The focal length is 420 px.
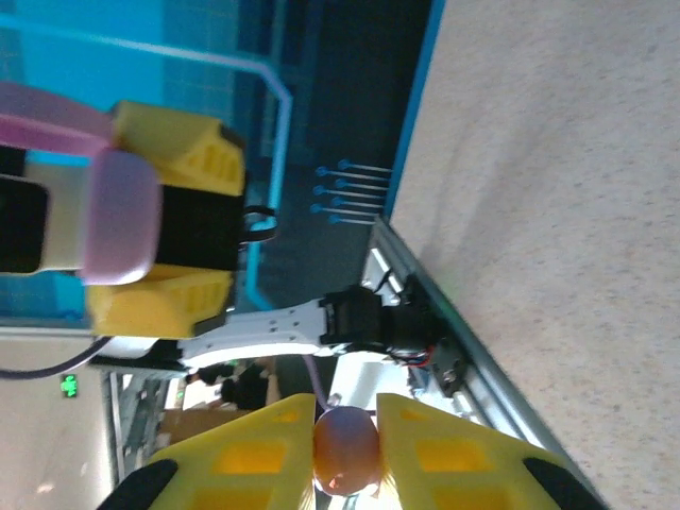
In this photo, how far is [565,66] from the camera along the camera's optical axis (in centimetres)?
37.0

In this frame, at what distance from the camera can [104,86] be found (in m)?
0.644

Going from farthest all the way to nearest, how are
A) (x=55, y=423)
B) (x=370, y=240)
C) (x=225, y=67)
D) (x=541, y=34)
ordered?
(x=55, y=423) → (x=370, y=240) → (x=225, y=67) → (x=541, y=34)

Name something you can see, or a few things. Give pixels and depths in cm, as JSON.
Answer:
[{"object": "small rounded earbud", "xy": [344, 452], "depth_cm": 8.3}]

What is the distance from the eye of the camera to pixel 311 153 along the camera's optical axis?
2.483ft

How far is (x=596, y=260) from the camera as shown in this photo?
0.323 m

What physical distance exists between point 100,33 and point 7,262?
595 millimetres

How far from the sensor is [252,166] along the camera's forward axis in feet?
2.449

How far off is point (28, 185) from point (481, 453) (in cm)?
20.2

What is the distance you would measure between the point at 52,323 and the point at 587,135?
913 mm

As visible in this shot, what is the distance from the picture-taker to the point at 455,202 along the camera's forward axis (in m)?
0.540

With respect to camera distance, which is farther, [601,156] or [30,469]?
[30,469]

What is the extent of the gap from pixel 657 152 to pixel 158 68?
66.3cm

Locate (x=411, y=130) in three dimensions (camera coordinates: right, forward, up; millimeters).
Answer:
(119, 703, 219)

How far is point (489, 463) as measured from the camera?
6.3 centimetres

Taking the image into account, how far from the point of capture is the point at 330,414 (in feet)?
0.294

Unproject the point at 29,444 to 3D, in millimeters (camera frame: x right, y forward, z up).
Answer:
(-2654, 3500, -1576)

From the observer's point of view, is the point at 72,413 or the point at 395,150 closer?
the point at 395,150
